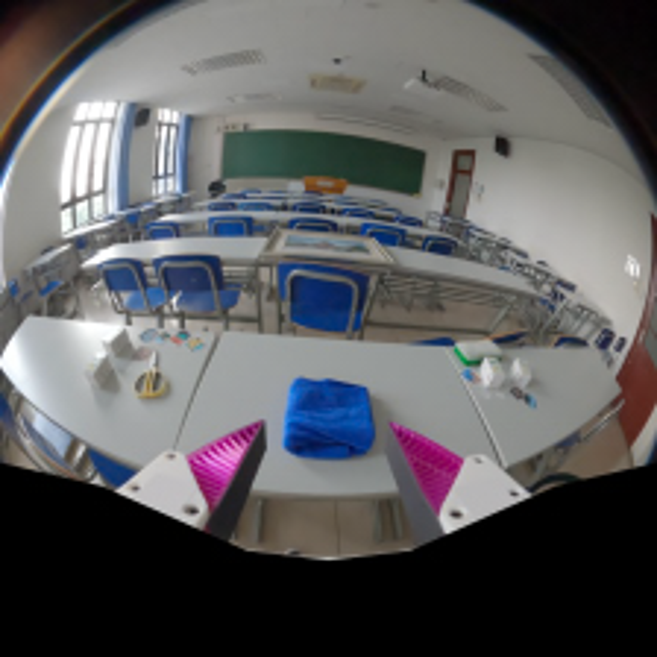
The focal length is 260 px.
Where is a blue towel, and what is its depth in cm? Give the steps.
Location: (327, 417)
Opposite edges: (285, 414), (370, 424)
Span in the image = √((370 − 285)² + (424 − 414)²) = 86 px
Actual span ≈ 14.0 cm
Depth = focal length × actual span / span in the image = 260 × 14.0 / 86 = 42.3 cm
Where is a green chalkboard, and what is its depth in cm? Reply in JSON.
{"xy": [259, 153], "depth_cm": 547.9}
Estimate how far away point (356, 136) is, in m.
5.501
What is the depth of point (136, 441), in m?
0.323
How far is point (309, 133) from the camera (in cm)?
533.0
